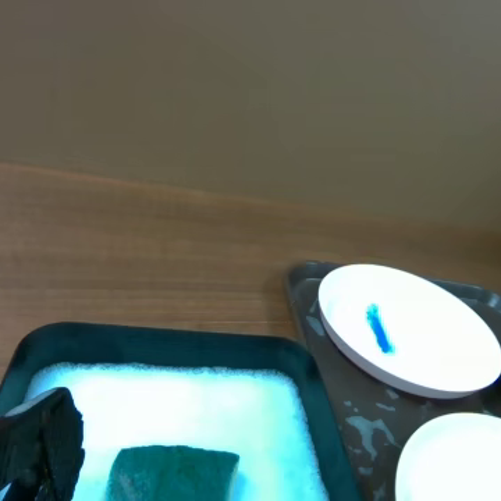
To drop the sponge out of the shot soonest, which way should the camera pan, left or right?
right
If only the left half of the picture were blacked out, would the sponge be mostly blacked out too?
yes
Would the part of the tub at <162, 383> be in the half of this photo touching the neighbouring image if the neighbour went on the left?
yes
